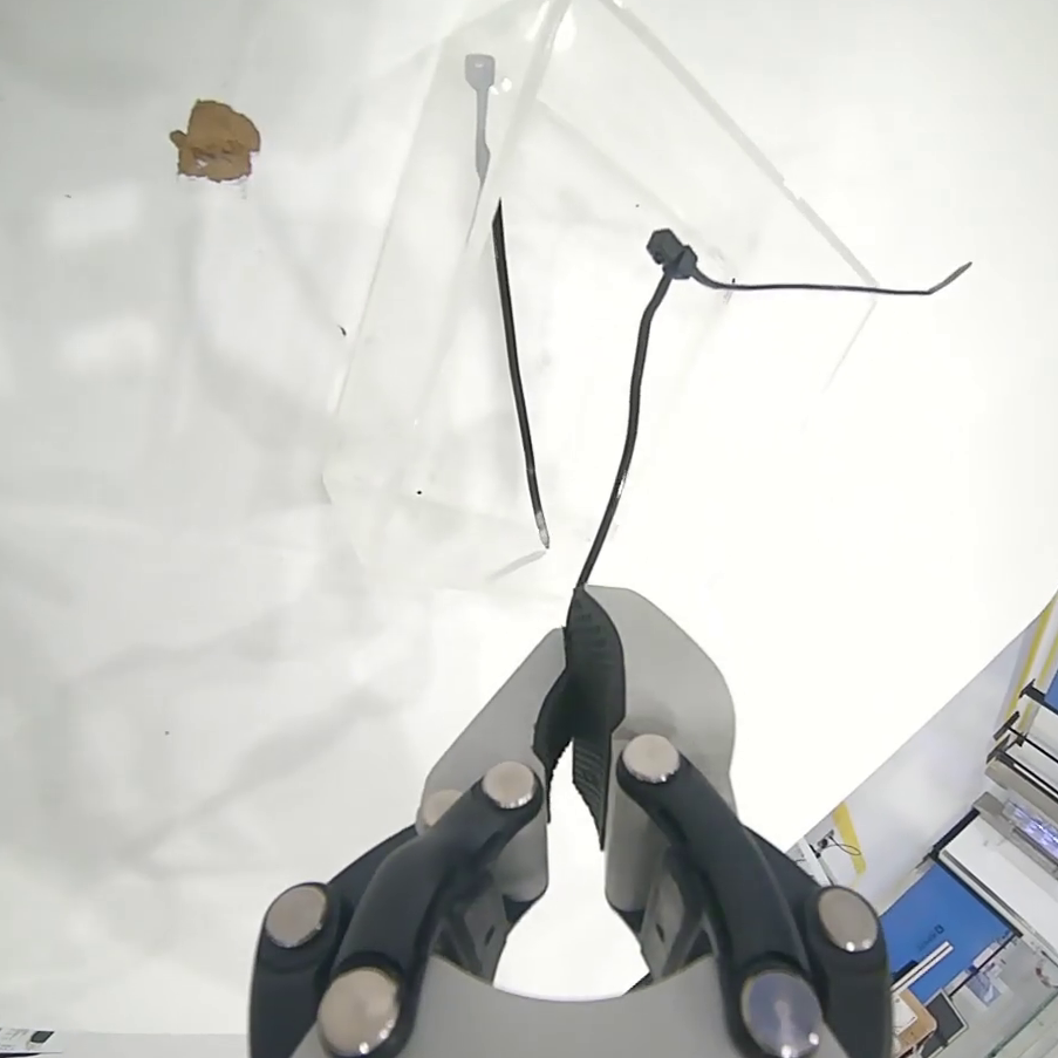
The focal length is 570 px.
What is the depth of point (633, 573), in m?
0.210
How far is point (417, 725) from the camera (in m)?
0.197
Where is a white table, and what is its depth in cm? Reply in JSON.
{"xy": [75, 473], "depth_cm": 11.0}
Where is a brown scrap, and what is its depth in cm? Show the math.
Location: (217, 141)
Opposite edges: (207, 180), (223, 103)
Size in pixels = √((223 − 207)² + (180 − 103)²) = 79 px
Real size ≈ 1.3 cm
Depth = focal length × real size ÷ size in pixels = 570 × 1.3 ÷ 79 = 9.4 cm
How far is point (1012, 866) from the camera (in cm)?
407.4
